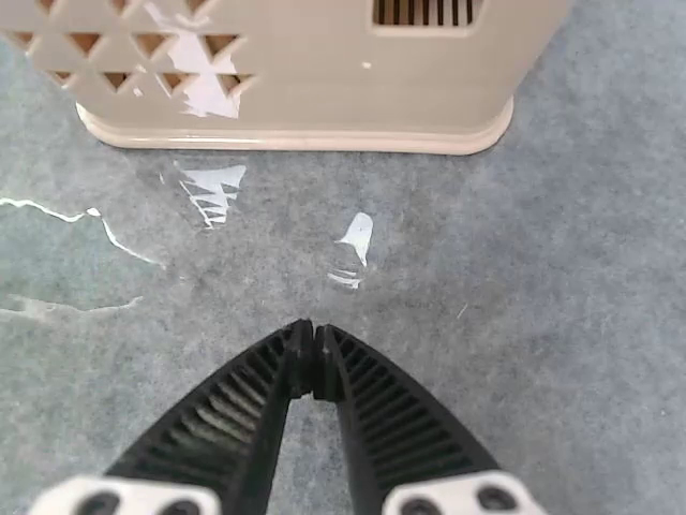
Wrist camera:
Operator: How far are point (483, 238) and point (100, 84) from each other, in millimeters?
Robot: 125 millimeters.
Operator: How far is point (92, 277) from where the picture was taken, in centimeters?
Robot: 16.0 centimeters.
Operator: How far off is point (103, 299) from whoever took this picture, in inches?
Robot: 6.2 inches.
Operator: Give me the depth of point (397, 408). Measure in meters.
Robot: 0.097 meters.
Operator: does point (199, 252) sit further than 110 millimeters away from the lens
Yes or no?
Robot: Yes.
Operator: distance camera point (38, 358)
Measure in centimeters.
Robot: 15.4 centimeters.
